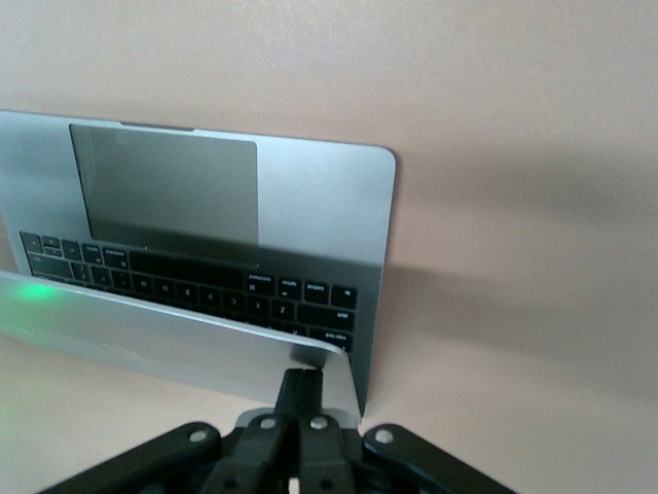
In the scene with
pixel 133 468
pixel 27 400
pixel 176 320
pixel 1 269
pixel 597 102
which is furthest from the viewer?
pixel 27 400

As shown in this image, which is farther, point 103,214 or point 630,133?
point 103,214

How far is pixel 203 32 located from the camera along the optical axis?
0.231m

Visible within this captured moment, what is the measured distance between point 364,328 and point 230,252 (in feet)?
0.349

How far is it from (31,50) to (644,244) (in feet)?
1.300

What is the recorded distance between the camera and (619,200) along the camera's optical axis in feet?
0.707

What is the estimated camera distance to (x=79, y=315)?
0.190 metres

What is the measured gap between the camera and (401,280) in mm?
263

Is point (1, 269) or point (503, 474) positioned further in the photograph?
point (1, 269)

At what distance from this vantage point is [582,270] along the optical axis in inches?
9.23

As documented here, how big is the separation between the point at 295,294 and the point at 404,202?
0.098 m

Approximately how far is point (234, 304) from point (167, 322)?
121mm

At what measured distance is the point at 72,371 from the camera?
377mm

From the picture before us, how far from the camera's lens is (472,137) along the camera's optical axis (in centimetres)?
22.0

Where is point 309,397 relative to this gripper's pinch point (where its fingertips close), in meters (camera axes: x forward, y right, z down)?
(-0.029, 0.003, -0.009)

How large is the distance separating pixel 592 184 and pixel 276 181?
0.180 m

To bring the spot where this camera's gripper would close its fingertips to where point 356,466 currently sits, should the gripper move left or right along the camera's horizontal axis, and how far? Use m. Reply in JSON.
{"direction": "right", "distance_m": 0.017}

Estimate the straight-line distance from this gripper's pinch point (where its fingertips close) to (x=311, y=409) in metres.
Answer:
0.036

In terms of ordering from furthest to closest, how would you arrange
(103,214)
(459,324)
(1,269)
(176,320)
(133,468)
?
1. (1,269)
2. (103,214)
3. (459,324)
4. (176,320)
5. (133,468)

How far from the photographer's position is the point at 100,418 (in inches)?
15.58

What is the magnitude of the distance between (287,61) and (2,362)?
41.3cm

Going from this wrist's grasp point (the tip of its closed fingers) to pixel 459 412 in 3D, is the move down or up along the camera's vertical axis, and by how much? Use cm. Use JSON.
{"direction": "down", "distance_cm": 6.2}

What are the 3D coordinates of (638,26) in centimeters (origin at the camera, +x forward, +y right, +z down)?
(18.6, 14.4, -10.4)

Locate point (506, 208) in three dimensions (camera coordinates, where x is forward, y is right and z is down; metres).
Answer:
(0.231, 0.102, -0.023)

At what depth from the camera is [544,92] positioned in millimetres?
204

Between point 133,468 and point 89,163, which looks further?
point 89,163

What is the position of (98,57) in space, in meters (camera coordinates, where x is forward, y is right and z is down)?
(0.251, -0.149, -0.122)
